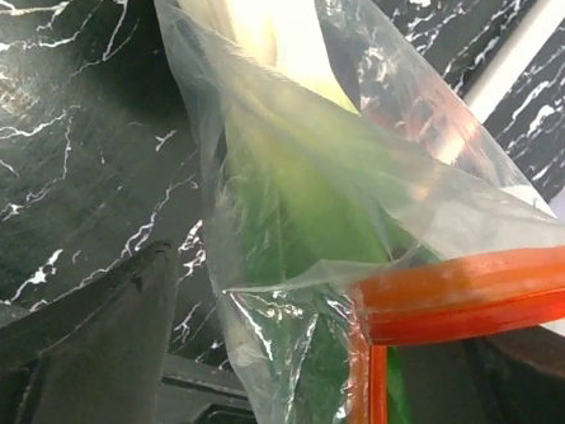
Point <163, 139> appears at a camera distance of 31.1cm.
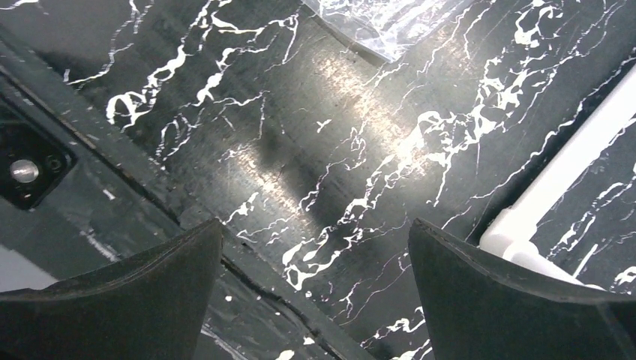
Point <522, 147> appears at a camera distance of 31.1cm.
